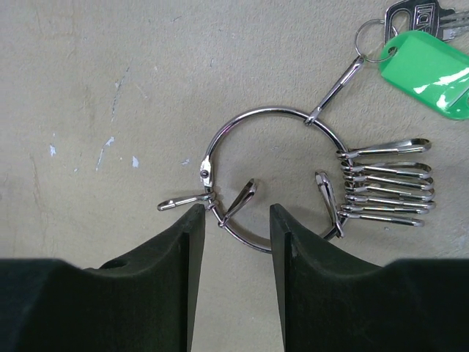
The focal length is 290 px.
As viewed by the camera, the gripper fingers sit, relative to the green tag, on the left.
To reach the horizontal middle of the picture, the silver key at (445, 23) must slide left.
